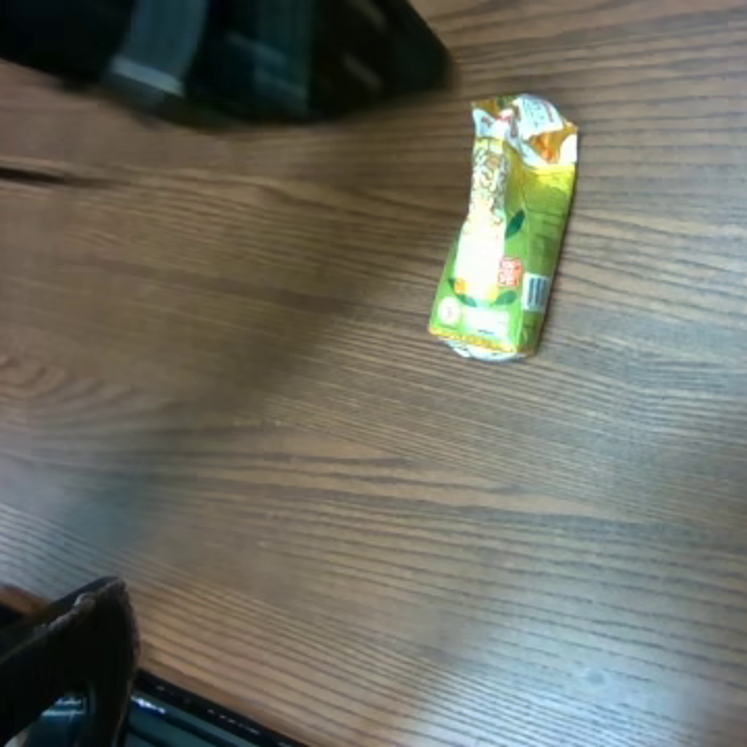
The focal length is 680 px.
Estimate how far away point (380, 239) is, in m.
0.427
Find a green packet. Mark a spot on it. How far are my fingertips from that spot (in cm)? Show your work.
Where the fingertips would meet: pixel (454, 617), depth ~ 9.5 cm
Green packet: pixel (492, 297), depth ~ 35.3 cm
Forward = object depth - fingertip depth = 35.3 - 9.5 = 25.8 cm
Right of the fingertips ~ 1.9 cm
Down from the fingertips ~ -7.3 cm
Total distance = sqrt(forward**2 + right**2 + down**2) = sqrt(25.8**2 + 1.9**2 + (-7.3)**2) = 26.9 cm
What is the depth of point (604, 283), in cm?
37.7
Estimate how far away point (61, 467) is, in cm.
52.8
